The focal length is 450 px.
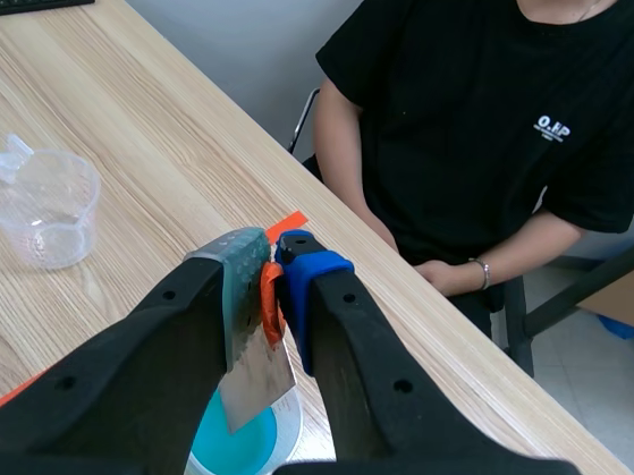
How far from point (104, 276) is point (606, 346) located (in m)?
1.790

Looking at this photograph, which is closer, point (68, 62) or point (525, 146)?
point (68, 62)

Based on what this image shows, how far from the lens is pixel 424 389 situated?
0.066m

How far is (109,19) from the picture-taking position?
0.675m

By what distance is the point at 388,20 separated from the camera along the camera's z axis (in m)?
0.675

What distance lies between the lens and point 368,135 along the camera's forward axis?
76.1 centimetres

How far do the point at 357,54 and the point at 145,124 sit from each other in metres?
0.356

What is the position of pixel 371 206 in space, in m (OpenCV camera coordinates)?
(0.093, -0.052, 0.760)

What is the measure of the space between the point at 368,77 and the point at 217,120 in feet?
0.882

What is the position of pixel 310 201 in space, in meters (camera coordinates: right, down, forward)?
(-0.009, -0.048, 0.588)

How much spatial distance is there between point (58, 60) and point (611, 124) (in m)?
0.769

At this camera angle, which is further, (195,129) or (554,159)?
(554,159)

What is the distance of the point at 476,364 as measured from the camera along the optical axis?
0.521m

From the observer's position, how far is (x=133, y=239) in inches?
18.90

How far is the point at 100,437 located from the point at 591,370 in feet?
6.043

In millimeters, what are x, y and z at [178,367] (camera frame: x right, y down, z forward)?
(-26, 25, 84)

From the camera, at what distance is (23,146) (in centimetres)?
40.7

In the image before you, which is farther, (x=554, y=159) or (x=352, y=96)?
(x=352, y=96)

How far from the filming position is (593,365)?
156.2 centimetres

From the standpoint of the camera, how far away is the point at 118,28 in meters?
0.670

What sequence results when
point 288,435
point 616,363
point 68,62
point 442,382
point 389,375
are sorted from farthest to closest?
1. point 616,363
2. point 68,62
3. point 442,382
4. point 288,435
5. point 389,375

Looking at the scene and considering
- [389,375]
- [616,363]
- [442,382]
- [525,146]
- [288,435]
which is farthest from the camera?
[616,363]

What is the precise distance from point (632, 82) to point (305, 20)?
0.578m
